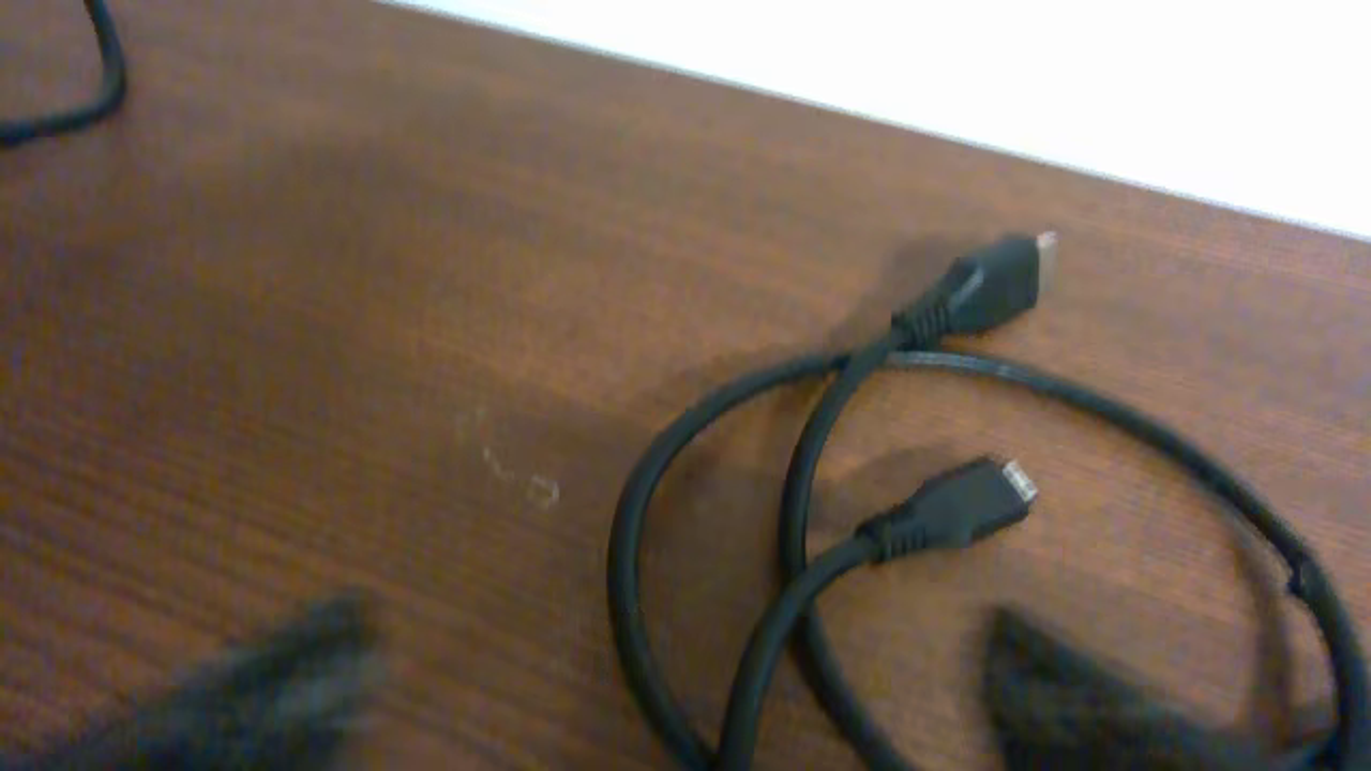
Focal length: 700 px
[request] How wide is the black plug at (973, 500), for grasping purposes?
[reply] 0.7 inches.
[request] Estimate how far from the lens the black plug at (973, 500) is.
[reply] 6.4 inches.
